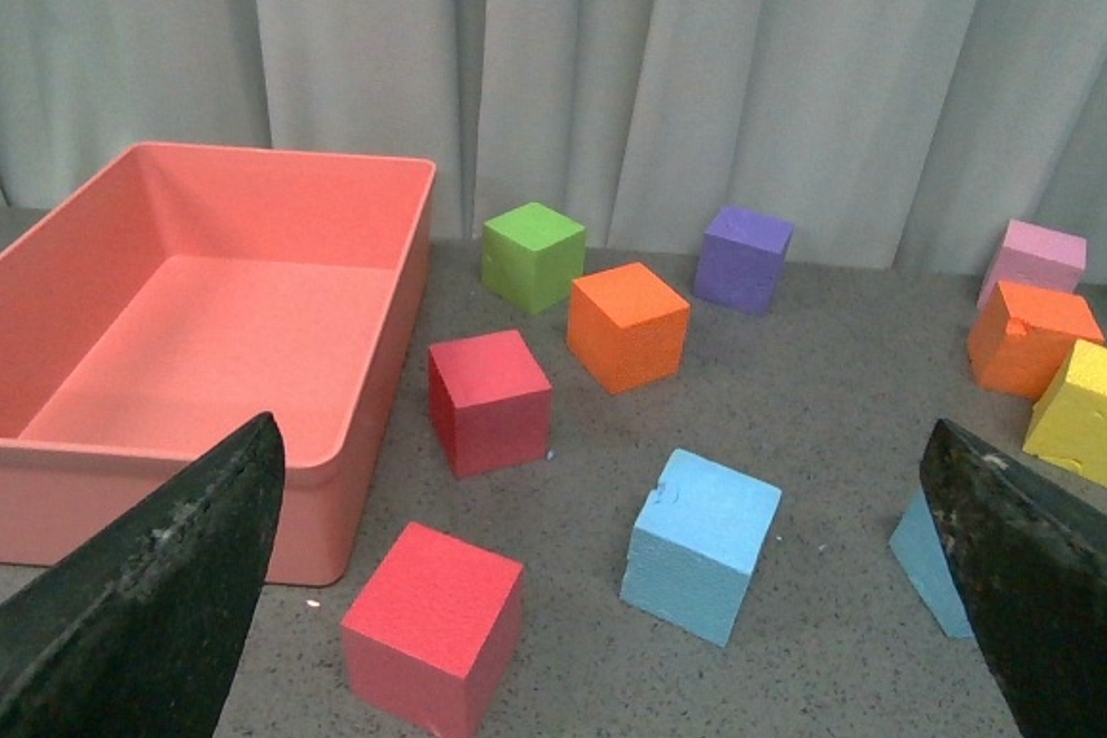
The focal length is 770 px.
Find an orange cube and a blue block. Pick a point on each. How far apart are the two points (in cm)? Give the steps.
Orange cube: at (628, 329), depth ≈ 50.7 cm
Blue block: at (708, 513), depth ≈ 37.3 cm
Difference across the image ≈ 8.8 cm
Depth difference = 50.7 - 37.3 = 13.4 cm
Total distance = sqrt(difference across the image^2 + depth difference^2) = sqrt(8.8^2 + 13.4^2) = 16.0 cm
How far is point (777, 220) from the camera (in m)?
0.635
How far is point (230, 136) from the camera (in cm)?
68.0
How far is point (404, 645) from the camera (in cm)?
30.6
